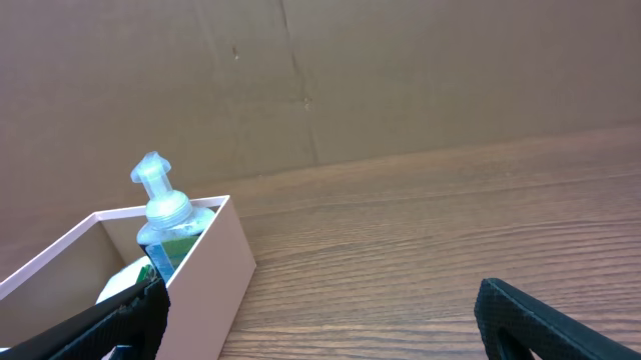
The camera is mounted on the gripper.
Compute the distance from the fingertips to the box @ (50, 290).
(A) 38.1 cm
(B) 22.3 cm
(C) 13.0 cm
A
